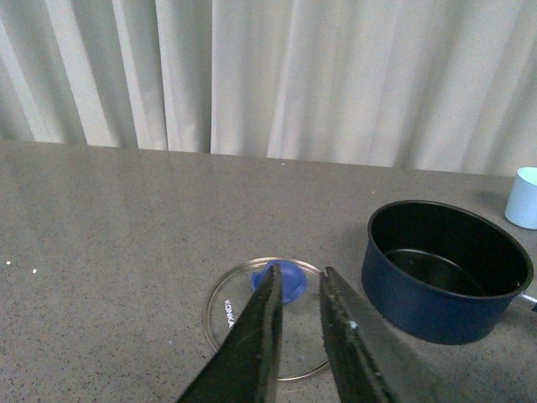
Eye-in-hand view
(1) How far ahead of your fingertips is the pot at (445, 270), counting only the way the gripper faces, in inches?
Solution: 10.6 inches.
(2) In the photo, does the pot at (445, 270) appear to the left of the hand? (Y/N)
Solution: N.
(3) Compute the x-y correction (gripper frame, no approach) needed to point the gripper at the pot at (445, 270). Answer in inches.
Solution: 9.1 inches right, 9.1 inches down.
